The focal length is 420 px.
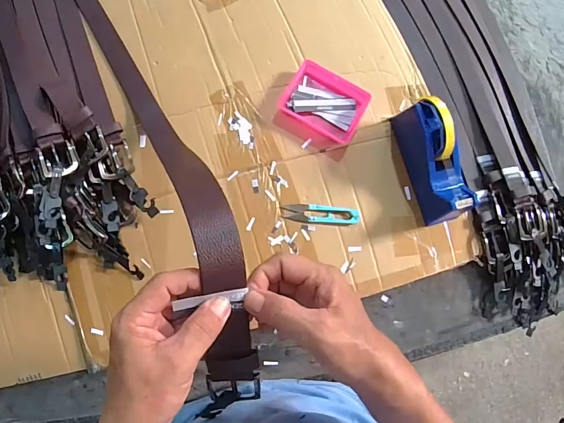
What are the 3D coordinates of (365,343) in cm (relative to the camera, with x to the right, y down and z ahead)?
(6.2, 9.1, 28.0)

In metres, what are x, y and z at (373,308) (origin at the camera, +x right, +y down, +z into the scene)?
(0.127, 0.126, 0.542)

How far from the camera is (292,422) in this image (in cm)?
34.5

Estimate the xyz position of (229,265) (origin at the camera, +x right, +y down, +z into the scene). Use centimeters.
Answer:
(-3.7, 3.8, 29.0)

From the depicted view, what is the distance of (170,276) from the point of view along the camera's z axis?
11.01 inches

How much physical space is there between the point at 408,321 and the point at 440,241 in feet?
0.393

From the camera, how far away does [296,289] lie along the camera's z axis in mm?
319

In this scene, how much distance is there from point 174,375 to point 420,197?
42.9 centimetres

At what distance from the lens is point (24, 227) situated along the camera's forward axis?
0.448 metres

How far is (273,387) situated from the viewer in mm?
476

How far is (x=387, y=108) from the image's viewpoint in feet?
1.907

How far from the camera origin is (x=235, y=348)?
0.998ft

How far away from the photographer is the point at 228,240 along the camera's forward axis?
0.296 m

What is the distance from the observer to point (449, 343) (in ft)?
1.799
